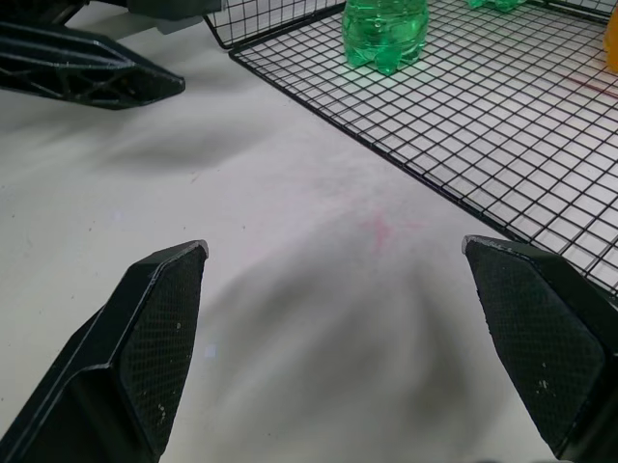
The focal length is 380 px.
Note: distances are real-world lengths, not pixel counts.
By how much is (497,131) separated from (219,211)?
17.0cm

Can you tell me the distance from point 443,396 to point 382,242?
0.071 meters

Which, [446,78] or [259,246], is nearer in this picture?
[259,246]

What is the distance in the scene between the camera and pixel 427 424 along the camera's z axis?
0.411 ft

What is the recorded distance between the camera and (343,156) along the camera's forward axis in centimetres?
22.2

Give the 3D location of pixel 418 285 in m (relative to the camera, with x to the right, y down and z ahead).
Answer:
(0.049, 0.023, 0.162)

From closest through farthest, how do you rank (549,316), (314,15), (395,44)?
(549,316), (395,44), (314,15)

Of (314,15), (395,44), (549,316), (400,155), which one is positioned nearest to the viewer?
(549,316)

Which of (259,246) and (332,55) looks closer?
(259,246)

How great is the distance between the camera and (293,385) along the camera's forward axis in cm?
13.7

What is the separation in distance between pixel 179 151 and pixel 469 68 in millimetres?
214

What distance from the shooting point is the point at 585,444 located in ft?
0.202

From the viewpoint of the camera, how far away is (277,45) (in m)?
0.319

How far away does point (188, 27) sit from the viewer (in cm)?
34.4

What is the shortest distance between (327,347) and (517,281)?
8.3 cm

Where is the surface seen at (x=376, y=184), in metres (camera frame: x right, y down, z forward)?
(0.039, -0.024, 0.205)

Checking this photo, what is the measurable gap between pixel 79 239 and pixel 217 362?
3.98 inches

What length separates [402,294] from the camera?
159mm

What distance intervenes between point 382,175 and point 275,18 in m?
0.224

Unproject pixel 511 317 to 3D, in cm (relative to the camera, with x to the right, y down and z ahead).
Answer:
(4.5, 1.9, 8.2)

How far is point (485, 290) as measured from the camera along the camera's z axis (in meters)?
0.094

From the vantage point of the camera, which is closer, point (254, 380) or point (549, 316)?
point (549, 316)

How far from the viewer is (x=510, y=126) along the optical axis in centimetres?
23.0
